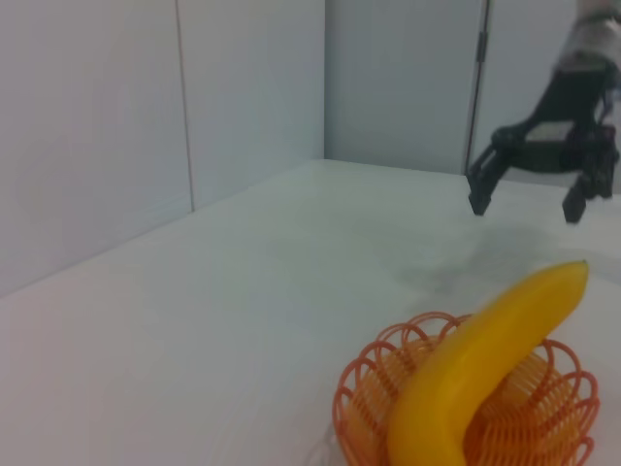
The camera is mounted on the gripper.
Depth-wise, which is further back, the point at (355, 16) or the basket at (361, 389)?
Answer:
The point at (355, 16)
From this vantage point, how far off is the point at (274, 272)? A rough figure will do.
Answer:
About 590 millimeters
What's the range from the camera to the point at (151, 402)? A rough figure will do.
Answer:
About 393 millimeters
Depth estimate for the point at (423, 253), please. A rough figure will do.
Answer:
About 630 millimeters
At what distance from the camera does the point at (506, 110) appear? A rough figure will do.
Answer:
About 910 millimeters
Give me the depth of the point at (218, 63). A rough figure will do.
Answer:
About 746 millimeters
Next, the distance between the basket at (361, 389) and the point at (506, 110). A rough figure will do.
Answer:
About 693 millimeters
